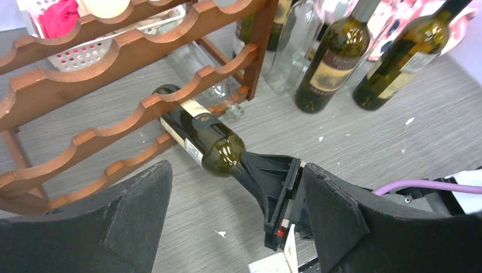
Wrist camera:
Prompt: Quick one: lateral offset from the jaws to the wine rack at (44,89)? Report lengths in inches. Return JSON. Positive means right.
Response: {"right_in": -7.0}

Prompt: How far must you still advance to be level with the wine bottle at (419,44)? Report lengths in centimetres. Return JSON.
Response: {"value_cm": 30.6}

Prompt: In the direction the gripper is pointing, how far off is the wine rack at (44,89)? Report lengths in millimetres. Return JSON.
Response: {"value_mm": 94}

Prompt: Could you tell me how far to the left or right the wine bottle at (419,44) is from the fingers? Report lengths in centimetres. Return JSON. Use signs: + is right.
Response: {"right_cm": 30.6}

